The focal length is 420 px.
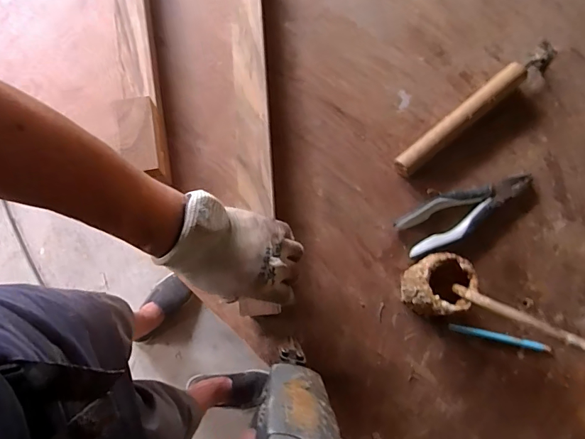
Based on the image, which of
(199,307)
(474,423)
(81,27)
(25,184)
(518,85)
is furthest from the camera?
(199,307)

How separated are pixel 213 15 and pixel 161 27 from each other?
9.4 cm

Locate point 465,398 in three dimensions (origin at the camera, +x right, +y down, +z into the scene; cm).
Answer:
(21.8, 22.5, 52.5)

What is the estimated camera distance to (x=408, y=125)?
616 millimetres

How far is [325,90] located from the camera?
628 mm

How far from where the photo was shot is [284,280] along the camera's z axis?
450 millimetres

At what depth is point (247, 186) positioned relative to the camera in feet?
1.793

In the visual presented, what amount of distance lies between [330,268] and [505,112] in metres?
0.348

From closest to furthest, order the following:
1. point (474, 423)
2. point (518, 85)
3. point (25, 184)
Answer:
point (25, 184) < point (474, 423) < point (518, 85)

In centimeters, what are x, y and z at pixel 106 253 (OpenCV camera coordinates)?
(-64.1, 11.6, 143.2)

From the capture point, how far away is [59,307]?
60.5 centimetres

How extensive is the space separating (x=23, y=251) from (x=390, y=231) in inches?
53.58

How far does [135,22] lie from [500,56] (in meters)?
0.548

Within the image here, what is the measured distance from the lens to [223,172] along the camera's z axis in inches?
23.39

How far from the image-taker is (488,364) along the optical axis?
0.533m

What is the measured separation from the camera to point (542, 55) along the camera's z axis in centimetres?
59.9

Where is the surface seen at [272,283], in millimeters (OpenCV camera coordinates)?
(-21, 66, 427)

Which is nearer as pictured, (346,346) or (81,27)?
(346,346)

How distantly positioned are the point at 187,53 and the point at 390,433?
61.3cm

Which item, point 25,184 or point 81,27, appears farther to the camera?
point 81,27

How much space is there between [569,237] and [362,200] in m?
0.288

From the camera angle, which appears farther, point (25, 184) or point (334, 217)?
point (334, 217)

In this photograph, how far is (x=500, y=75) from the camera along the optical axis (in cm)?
60.0
